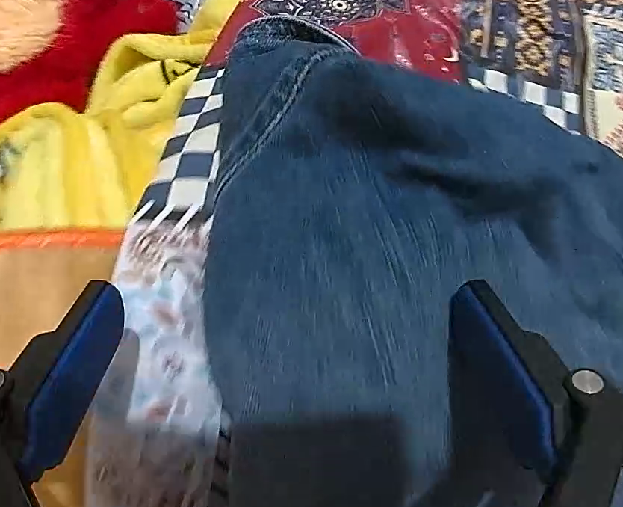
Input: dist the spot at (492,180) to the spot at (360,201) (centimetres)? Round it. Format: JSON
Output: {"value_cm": 4}
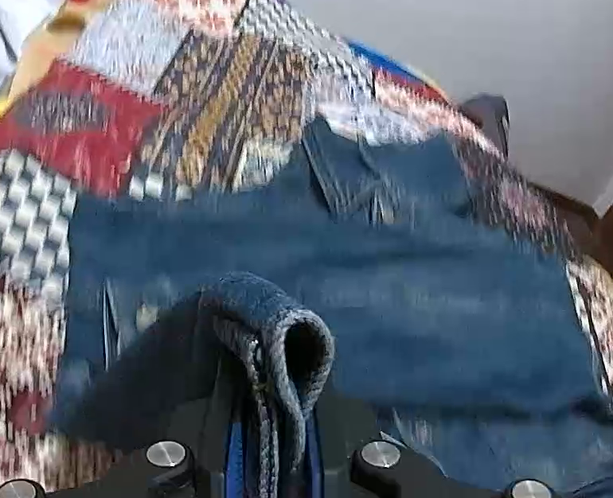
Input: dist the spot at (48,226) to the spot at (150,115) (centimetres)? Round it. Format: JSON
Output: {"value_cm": 20}
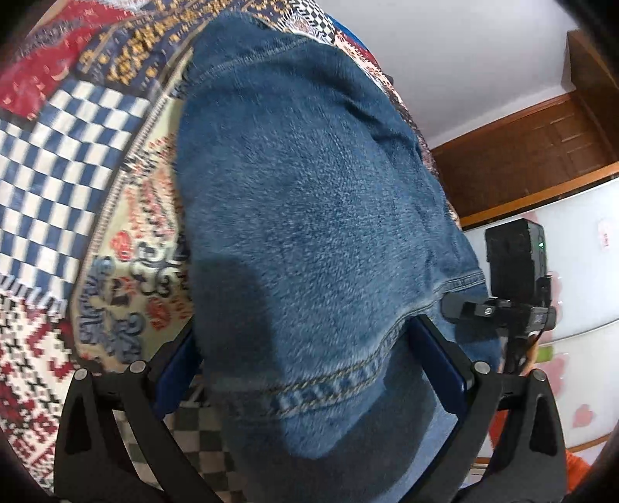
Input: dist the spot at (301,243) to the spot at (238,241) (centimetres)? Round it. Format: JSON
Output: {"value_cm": 2}
